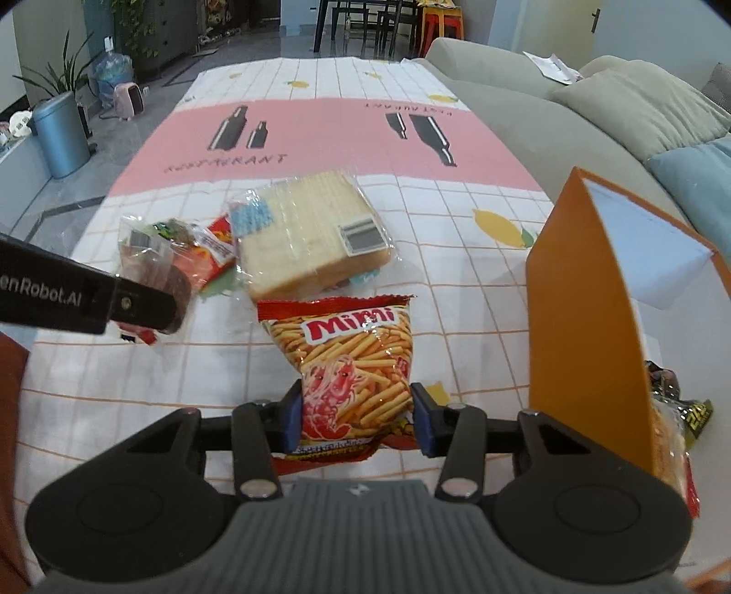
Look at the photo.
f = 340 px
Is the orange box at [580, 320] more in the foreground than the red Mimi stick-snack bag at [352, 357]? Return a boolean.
false

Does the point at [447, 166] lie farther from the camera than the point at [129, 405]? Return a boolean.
true

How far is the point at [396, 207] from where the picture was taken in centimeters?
34.7 centimeters

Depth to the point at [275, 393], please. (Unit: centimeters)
21.8 centimeters

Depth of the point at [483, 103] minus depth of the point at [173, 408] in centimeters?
43.0 centimeters

